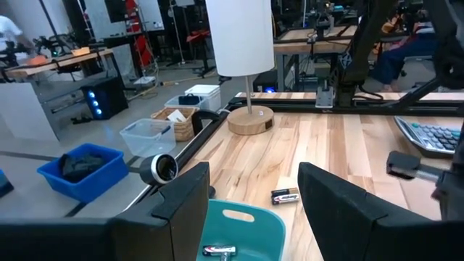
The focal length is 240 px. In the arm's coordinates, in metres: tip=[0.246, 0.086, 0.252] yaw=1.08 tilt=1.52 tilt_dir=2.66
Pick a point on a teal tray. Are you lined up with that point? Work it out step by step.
Teal tray: pixel (257, 236)
Where the gripper would land if it went straight down: below the image
Offset right in the image ≈ -0.008 m
Offset up in the image ≈ 0.151 m
Image right, in the arm's axes = (cos(yaw), sin(yaw)) = (cos(1.08), sin(1.08)) = (0.471, 0.882)
Image up, in the arm's axes = (-sin(yaw), cos(yaw)) = (-0.882, 0.471)
Move = offset right × image right + offset up × image up = -0.008 × (0.471, 0.882) + 0.151 × (-0.882, 0.471) = (-0.137, 0.064) m
Goal = tip + move = (0.246, 0.086) + (-0.137, 0.064) = (0.109, 0.150) m
Length of the move = √((-0.137)² + 0.064²) = 0.151 m
Lined up (within 0.02 m)? 0.151 ≥ 0.02, so no
